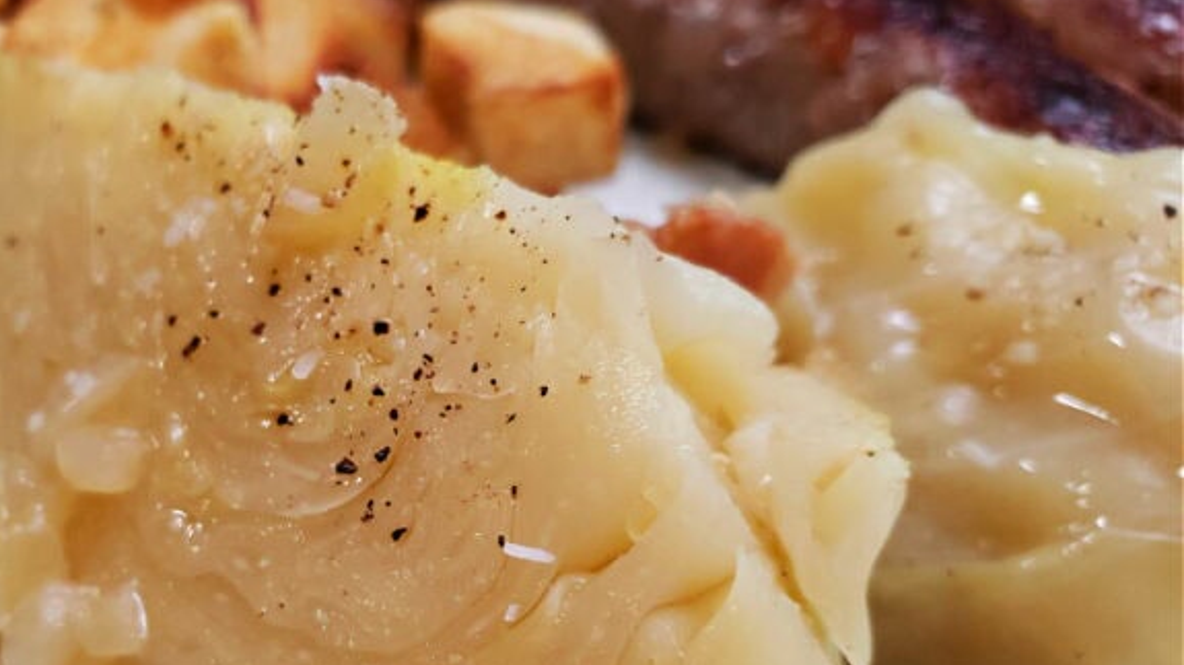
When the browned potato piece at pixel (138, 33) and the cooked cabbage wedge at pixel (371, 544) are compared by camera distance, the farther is the browned potato piece.
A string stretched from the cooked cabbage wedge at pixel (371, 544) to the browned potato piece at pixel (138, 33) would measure 0.124 m.
